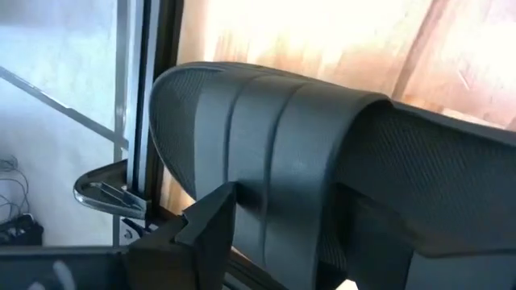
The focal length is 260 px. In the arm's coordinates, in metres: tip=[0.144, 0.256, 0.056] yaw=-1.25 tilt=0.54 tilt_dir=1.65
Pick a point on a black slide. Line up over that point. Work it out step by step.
Black slide: at (323, 161)
Going straight down, the gripper lands at: (284, 193)
Offset right in the image ≈ 0.018 m
Offset up in the image ≈ 0.019 m
Image right, in the arm's axes = (cos(yaw), sin(yaw)) = (cos(-1.25), sin(-1.25)) = (0.315, -0.949)
Image up, in the arm's axes = (-sin(yaw), cos(yaw)) = (0.949, 0.315)
Move = offset right × image right + offset up × image up = 0.018 × (0.315, -0.949) + 0.019 × (0.949, 0.315) = (0.024, -0.011) m
Goal = tip + move = (0.144, 0.256) + (0.024, -0.011) = (0.168, 0.245) m
Distance to move = √(0.024² + (-0.011)²) = 0.026 m
Lined up before moving (within 0.02 m)? 0.026 ≥ 0.02, so no
